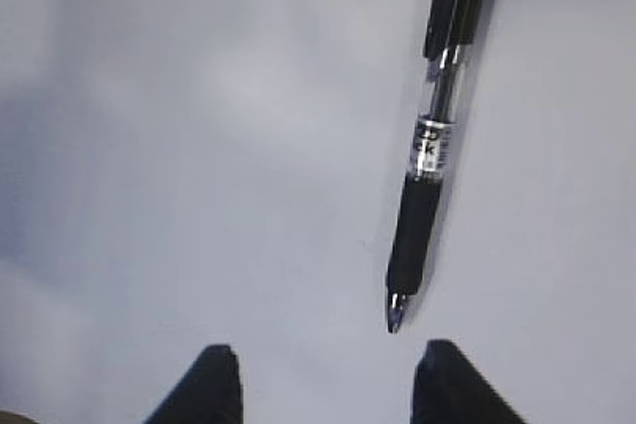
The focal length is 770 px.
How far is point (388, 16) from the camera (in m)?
0.238
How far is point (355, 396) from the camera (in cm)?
27.7
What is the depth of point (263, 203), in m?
0.273
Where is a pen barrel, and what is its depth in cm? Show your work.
Position in the image: (421, 193)
Endpoints: (402, 293), (424, 180)
Size in the image = sqrt((424 - 402)^2 + (293 - 180)^2) = 115 px
True size: about 3.8 cm
Depth = focal length * true size / size in the image = 770 * 3.8 / 115 = 25.4 cm
